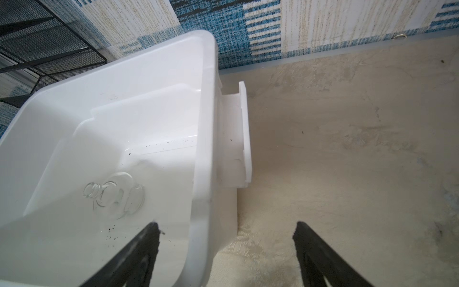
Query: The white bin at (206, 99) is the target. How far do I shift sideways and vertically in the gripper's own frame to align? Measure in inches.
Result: 0.6 inches to the left / 2.2 inches up
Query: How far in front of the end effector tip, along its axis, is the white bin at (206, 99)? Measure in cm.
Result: 7.8 centimeters
